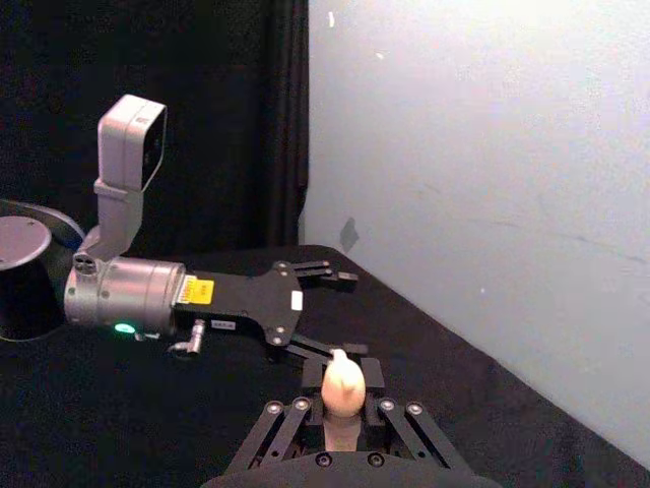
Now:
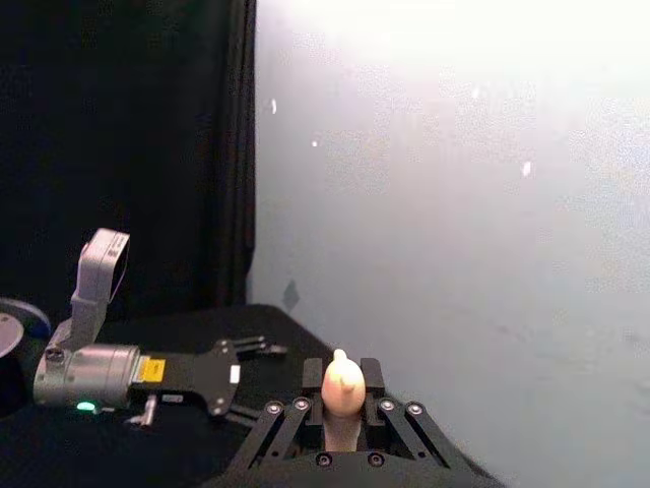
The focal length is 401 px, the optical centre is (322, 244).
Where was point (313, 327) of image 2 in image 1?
[374, 269]
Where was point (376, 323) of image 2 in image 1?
[452, 261]
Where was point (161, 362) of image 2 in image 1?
[210, 283]
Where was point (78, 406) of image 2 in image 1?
[116, 327]
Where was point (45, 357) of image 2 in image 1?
[74, 267]
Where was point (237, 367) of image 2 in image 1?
[299, 293]
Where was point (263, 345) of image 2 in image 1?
[329, 270]
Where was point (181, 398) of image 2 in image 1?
[233, 325]
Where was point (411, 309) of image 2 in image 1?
[501, 241]
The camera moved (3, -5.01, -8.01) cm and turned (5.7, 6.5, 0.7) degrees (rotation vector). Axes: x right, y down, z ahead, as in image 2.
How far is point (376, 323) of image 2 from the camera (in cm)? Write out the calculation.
In image 1: (452, 261)
Lens distortion: small
Without the rotation = (452, 261) rotated by (-5.7, -6.5, -0.7) degrees = (405, 299)
Disparity in x = 405 − 376 = 29 px
Pixels from centre = 405 − 322 = 83 px
Depth = (focal length × move right − pixels from centre × move ahead) ÷ disparity = (401 × 3 − 83 × (-8.01)) ÷ 29 = (1203 − (-664.83)) ÷ 29 = 1867.83 ÷ 29 = 64.4 cm
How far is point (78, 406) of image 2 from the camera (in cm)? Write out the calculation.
In image 1: (116, 327)
Lens distortion: small
Without the rotation = (116, 327) rotated by (-5.7, -6.5, -0.7) degrees = (49, 380)
Disparity in x = 49 − 78 = -29 px
Pixels from centre = 49 − 322 = -273 px
Depth = (focal length × move right − pixels from centre × move ahead) ÷ disparity = (401 × 3 − (-273) × (-8.01)) ÷ (-29) = (1203 − 2186.73) ÷ (-29) = -983.73 ÷ (-29) = 33.9 cm
